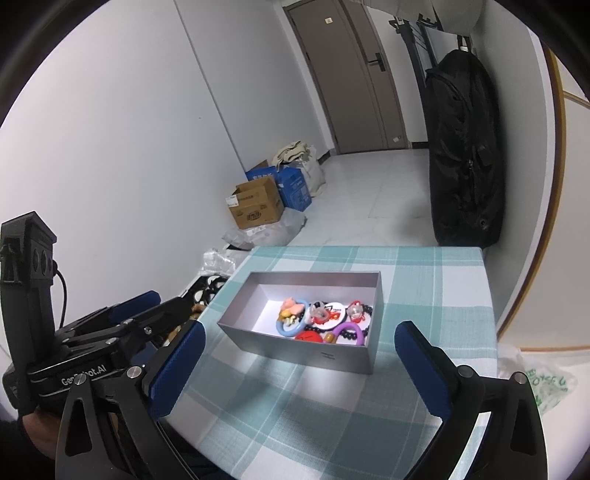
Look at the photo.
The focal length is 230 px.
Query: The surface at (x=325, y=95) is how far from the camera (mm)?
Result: Maybe 2028 millimetres.
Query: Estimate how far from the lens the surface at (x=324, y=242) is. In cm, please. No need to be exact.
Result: I'd estimate 119 centimetres.
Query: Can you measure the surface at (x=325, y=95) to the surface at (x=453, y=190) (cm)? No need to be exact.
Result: 233 centimetres or so.
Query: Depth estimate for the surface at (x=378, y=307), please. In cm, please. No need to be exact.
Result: Its depth is about 23 centimetres.
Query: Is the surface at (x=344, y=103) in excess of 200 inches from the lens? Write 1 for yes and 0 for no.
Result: 0
